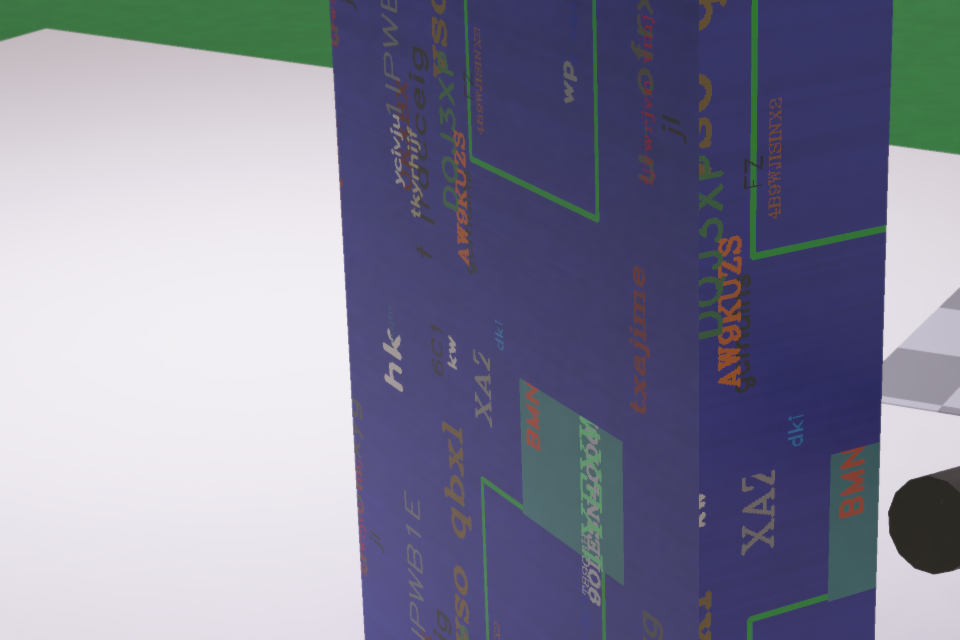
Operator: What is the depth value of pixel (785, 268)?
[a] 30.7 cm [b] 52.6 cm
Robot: b
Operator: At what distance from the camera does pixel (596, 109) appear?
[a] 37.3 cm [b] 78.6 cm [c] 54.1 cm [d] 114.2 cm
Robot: c
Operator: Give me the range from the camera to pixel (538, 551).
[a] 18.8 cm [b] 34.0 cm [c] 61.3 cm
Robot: c
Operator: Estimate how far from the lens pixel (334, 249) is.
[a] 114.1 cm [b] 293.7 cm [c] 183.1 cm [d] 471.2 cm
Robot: a
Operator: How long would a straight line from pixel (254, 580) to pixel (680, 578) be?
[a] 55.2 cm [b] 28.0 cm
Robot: b
